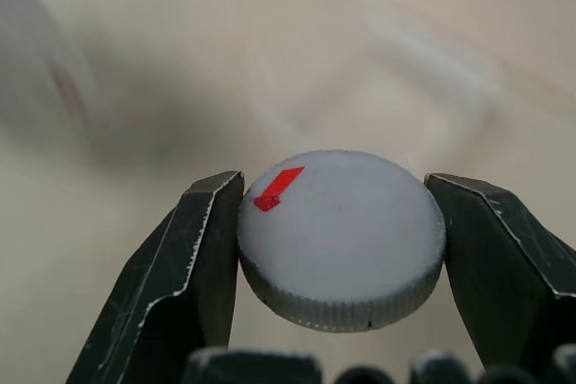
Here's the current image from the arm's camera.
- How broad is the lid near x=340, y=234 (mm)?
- I'd estimate 43 mm.
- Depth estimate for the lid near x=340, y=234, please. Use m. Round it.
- It's 0.08 m away.
